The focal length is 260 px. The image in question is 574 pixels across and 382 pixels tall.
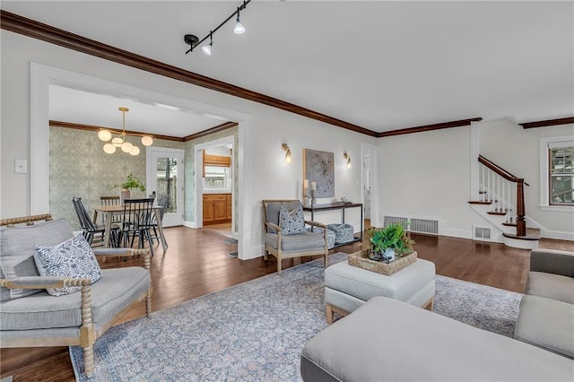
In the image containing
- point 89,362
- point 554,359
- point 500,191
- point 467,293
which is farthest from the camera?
point 500,191

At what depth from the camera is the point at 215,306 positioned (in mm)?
2506

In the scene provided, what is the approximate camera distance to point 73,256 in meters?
1.85

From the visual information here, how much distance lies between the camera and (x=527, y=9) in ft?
6.84

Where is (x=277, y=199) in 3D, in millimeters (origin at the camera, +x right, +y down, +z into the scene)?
(-161, 146, 4469)

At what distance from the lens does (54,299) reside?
1619mm

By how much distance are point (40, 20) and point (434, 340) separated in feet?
12.1

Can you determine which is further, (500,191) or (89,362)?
(500,191)

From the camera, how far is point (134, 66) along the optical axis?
2.87 meters

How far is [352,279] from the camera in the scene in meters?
2.05

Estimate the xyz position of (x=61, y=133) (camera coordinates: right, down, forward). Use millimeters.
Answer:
(-4784, -1227, 5531)

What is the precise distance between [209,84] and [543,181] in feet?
22.6

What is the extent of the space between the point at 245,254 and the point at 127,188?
10.2ft

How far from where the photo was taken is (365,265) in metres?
2.17

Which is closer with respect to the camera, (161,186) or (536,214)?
(536,214)

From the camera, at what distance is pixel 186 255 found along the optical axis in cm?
430

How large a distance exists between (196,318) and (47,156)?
2020mm

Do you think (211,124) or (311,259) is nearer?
(311,259)

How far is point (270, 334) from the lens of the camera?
6.68 feet

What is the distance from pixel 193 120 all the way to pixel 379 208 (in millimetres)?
5082

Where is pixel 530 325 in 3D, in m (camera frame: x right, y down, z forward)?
(1.26, 0.69, 1.35)

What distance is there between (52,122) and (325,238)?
6.01 m

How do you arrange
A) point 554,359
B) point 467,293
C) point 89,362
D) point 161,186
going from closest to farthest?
point 554,359 → point 89,362 → point 467,293 → point 161,186
